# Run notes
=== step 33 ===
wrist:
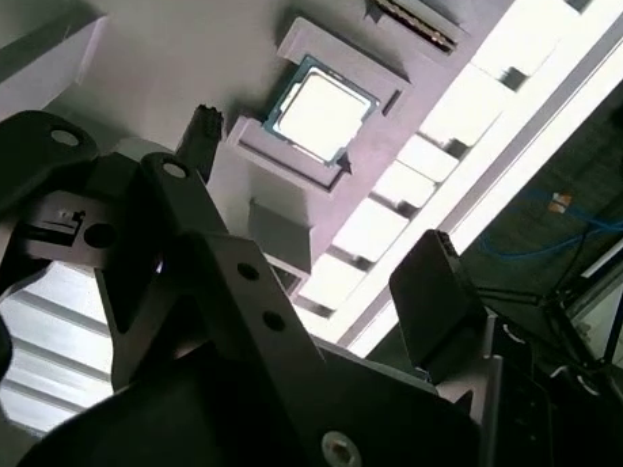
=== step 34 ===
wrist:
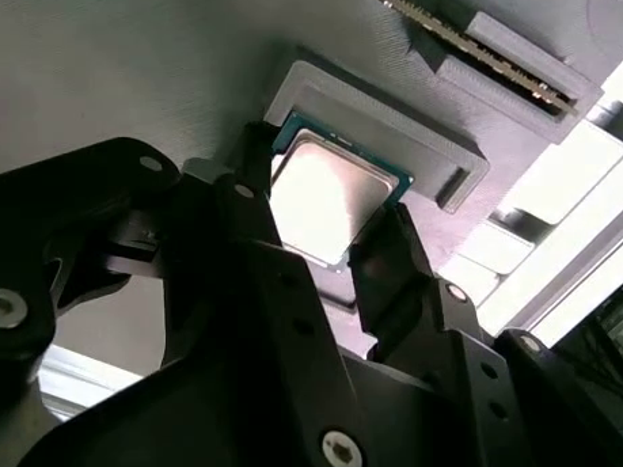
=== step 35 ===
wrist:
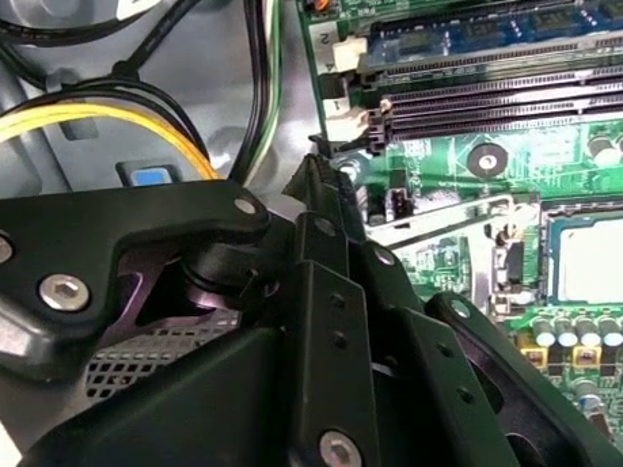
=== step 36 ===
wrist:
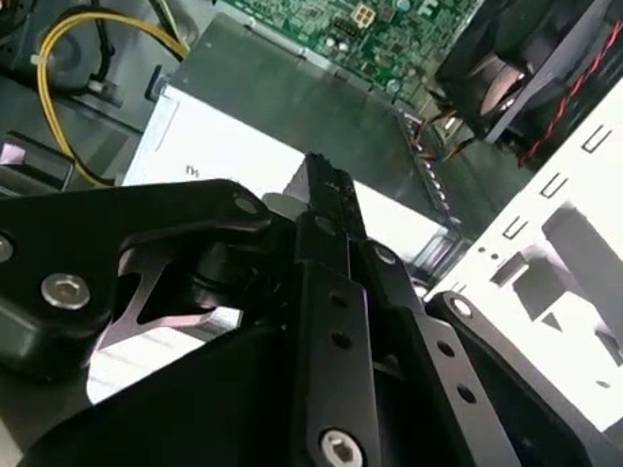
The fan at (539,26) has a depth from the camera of 221 millimeters.
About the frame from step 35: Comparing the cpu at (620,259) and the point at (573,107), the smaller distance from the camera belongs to the point at (573,107).
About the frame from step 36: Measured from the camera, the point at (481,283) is 236 millimeters away.
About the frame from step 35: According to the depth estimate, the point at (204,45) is 170 millimeters from the camera.
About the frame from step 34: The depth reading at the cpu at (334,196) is 139 millimeters.
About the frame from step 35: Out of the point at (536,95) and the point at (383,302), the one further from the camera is the point at (536,95).
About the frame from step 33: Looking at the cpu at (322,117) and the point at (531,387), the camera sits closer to the point at (531,387).
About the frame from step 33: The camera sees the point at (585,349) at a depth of 1130 millimeters.
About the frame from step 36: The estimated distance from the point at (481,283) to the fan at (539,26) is 108 millimeters.
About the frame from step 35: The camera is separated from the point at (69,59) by 179 millimeters.
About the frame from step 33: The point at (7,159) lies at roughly 87 millimeters from the camera.
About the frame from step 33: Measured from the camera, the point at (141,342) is 96 millimeters away.
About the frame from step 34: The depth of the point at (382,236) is 143 millimeters.
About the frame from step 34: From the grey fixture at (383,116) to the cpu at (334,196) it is 23 millimeters.
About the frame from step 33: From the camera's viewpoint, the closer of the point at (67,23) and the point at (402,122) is the point at (67,23).
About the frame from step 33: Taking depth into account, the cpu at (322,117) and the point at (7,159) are 158 millimeters apart.
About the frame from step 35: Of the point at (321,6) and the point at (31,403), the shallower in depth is the point at (31,403).
